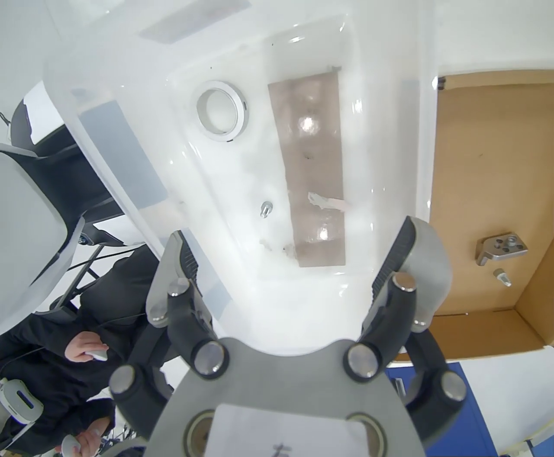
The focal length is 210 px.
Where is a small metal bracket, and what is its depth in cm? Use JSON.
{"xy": [503, 246], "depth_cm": 21.8}
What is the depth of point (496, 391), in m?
0.932
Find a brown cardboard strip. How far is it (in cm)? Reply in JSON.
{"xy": [304, 105], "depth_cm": 18.0}
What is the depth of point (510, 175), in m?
0.190
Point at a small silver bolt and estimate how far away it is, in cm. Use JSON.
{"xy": [499, 273], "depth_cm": 25.0}
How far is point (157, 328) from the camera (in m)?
0.081
